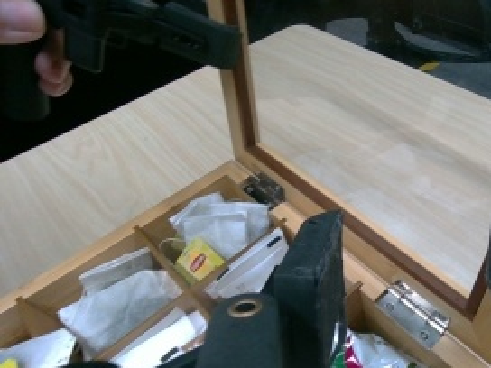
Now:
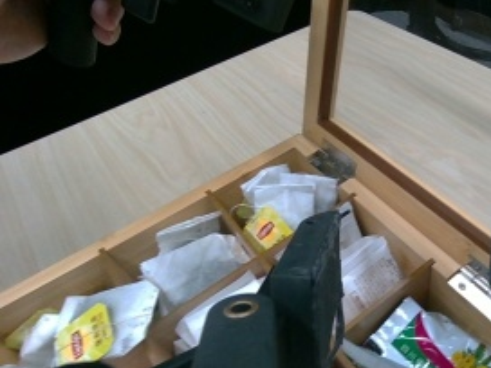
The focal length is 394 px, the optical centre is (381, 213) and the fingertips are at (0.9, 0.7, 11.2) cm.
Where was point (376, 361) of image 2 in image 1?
out of view
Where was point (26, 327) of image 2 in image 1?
out of view
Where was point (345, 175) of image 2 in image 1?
[277, 200]
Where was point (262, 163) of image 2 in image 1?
[193, 193]
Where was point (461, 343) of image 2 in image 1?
[390, 365]
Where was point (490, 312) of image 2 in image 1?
[417, 332]
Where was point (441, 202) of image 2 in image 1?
[365, 226]
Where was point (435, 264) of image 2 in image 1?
[363, 286]
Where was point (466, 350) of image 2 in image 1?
out of view
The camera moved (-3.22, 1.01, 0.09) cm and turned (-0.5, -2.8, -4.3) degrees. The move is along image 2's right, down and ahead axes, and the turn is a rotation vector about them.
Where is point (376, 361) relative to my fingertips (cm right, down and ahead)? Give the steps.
Same point in image 1: out of view, so can't triangulate
Estimated depth ≈ 18.3 cm
Right of the camera = (x − centre x) × depth ÷ focal length = (376 − 381) × 18.3 ÷ 394 = -0.2 cm
Down from the camera = (y − centre y) × depth ÷ focal length = (361 − 213) × 18.3 ÷ 394 = 6.9 cm
From the fingertips = (right, down, depth) − fingertips = (-0.2, 6.9, 18.3) − (0.9, 0.7, 11.2) = (-1.1, 6.2, 7.1) cm
Between the fingers? no
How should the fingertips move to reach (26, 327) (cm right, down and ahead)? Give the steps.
Same point in image 1: out of view, so can't triangulate
Estimated depth ≈ 22.4 cm
Right of the camera ≈ -20.4 cm
Down from the camera ≈ 6.5 cm
From the fingertips = (right, down, depth) − fingertips = (-20.4, 6.5, 22.4) − (0.9, 0.7, 11.2) = (-21.3, 5.8, 11.2) cm
Between the fingers? no
